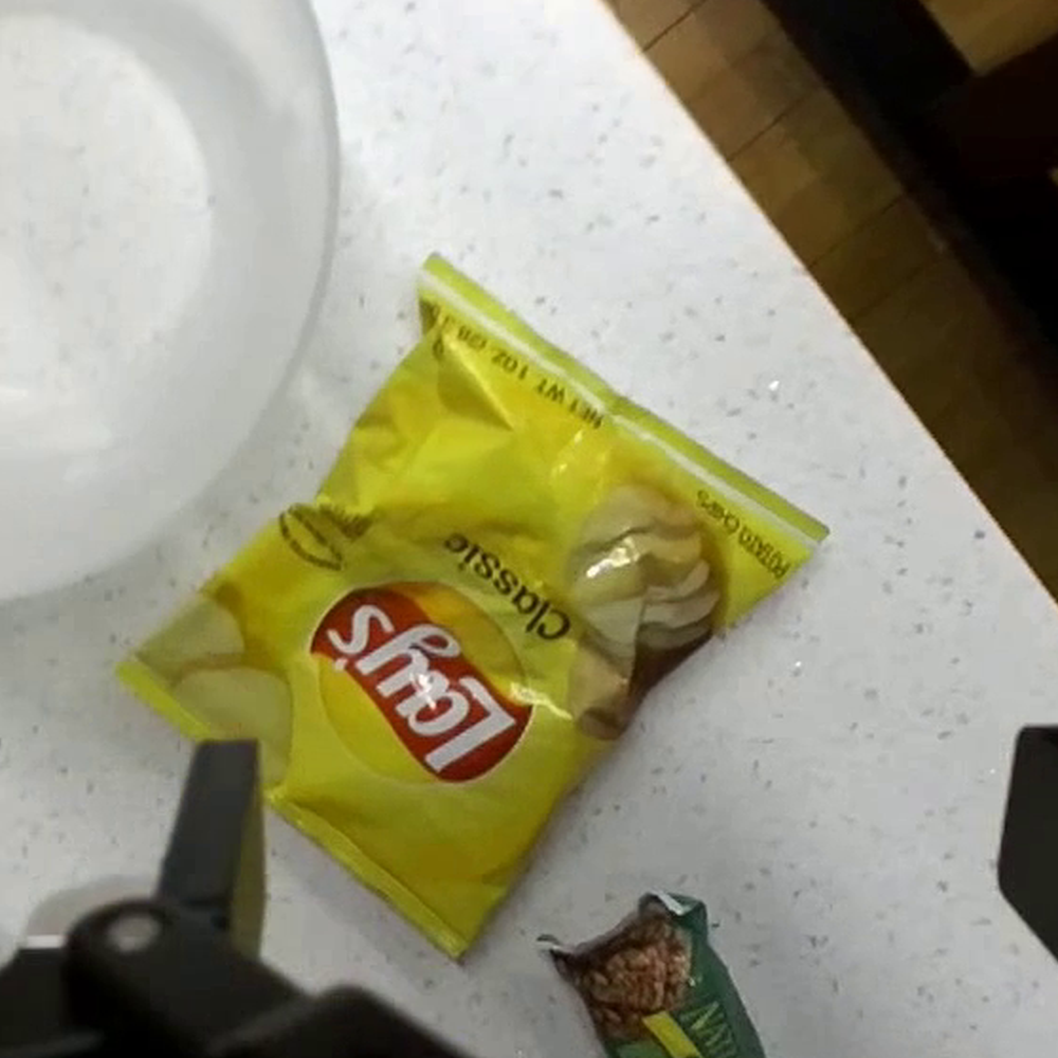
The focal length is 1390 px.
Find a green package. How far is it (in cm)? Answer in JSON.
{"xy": [666, 1000], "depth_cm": 40.8}
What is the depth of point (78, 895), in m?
0.443
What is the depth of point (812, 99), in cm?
113.7
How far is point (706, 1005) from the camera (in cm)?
40.9
